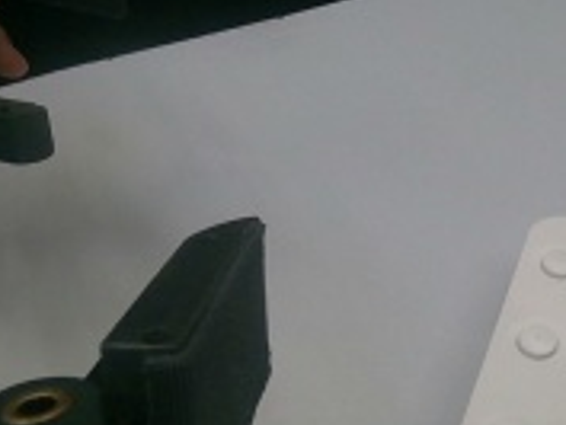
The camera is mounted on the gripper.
distance camera to the surface at (378, 241) (centimetres): 34.6
farthest of the surface at (174, 119) and the surface at (129, 385): surface at (174, 119)
the surface at (119, 234) vs the surface at (231, 62) nearer: surface at (119, 234)
the surface at (503, 65) z distance from camera (centimetres): 46.0
